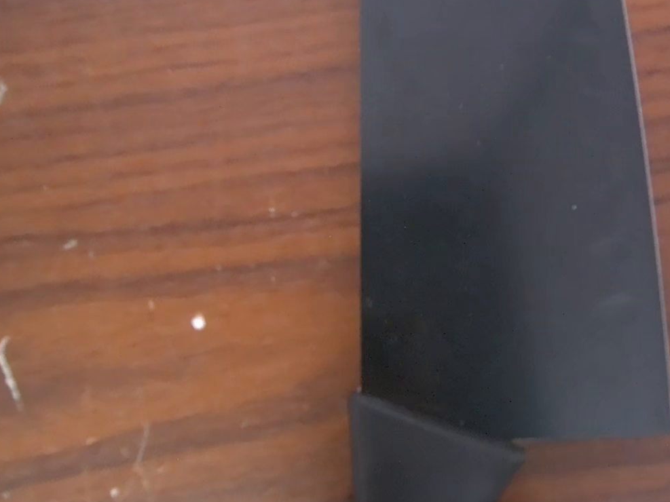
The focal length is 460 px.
* **direct distance point [343, 336]–the knife at [499, 173]:** 0.05 m
* **point [343, 336] depth:** 0.11 m
* **the knife at [499, 173] depth estimate:** 0.10 m
* **estimated 3D distance, point [264, 379] to point [34, 371]:** 0.05 m
* **point [540, 286] depth value:** 0.10 m
* **range to point [225, 449]:** 0.11 m
* **point [264, 379] distance from lens:** 0.11 m
